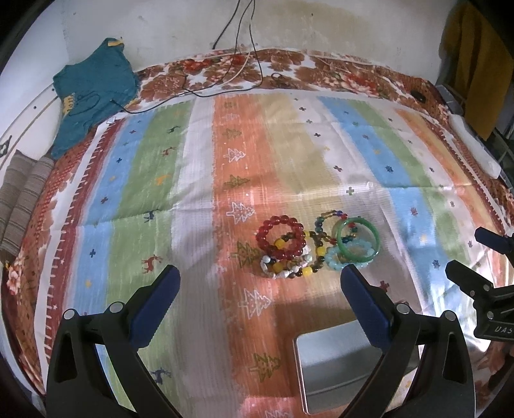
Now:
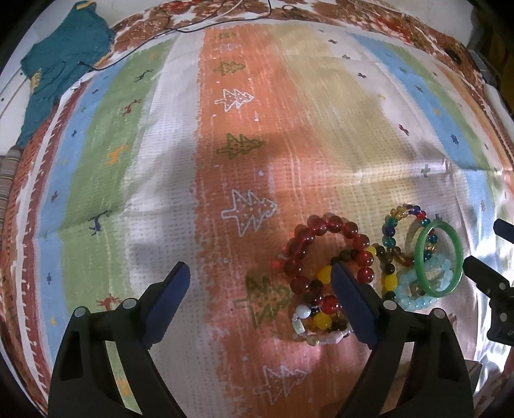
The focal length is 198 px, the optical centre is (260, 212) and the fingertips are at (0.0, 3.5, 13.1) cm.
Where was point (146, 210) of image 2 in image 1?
[186, 209]
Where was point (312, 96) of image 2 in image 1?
[279, 153]
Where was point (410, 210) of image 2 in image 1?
[334, 213]
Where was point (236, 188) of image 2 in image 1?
[234, 201]
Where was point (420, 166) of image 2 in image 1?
[344, 188]
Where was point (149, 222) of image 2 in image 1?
[187, 215]
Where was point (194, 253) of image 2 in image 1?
[211, 231]
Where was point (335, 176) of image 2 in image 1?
[285, 196]
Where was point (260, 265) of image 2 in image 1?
[244, 237]
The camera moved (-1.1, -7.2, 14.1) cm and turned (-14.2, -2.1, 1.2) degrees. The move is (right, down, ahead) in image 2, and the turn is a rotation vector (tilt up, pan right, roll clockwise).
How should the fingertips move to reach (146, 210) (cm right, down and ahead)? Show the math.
Match in image 1: (186, 209)
Lens distortion: significant, but it mostly cancels in the depth
Without the rotation = (186, 209) rotated by (14.2, 2.1, -1.2) degrees = (191, 161)
Parallax in y = 161 - 210 = -49 px
Pixels from centre = 161 - 212 = -51 px
Depth = (focal length * move down - pixels from centre * move ahead) / parallax = (198 * (-7.2) - (-51) * 14.1) / (-49) = (-1425.6 - (-719.1)) / (-49) = -706.5 / (-49) = 14.4 cm
Right of the camera ~ -9.3 cm
Down from the camera ~ -0.2 cm
Offset = (right, down, depth) - fingertips = (-9.3, -0.2, 14.4) - (0.0, 3.5, 13.1) = (-9.3, -3.7, 1.3) cm
Between the fingers? no
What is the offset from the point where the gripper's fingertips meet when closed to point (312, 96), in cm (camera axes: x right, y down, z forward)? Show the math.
Match in image 1: (279, 153)
Lens distortion: too large to triangulate
Depth ~ 19.1 cm
Right of the camera ~ 5.9 cm
Down from the camera ~ -13.0 cm
Offset = (right, down, depth) - fingertips = (5.9, -13.0, 19.1) - (0.0, 3.5, 13.1) = (5.9, -16.5, 6.0) cm
Between the fingers? no
